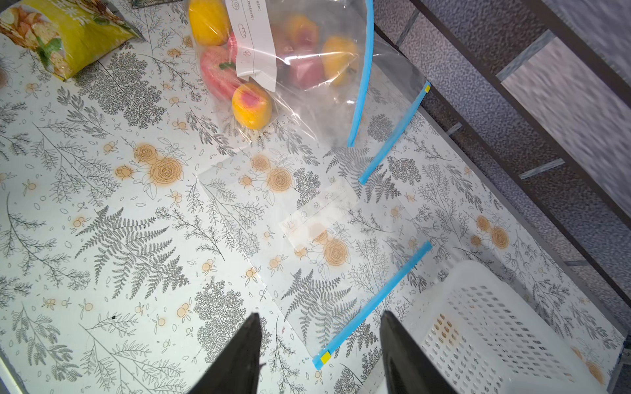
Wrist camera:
How far is point (493, 313) from me, looking through this camera? No need to be exact. Answer in a sentence.
Answer: From the viewpoint of this photo, point (493, 313) is 320 mm away.
Give me the depth of point (267, 222). No need to be exact. Answer in a sentence.
Answer: The z-distance from the camera to point (267, 222) is 351 mm.
Looking at this photo, is point (466, 196) farther from the camera than point (95, 232)?
Answer: Yes
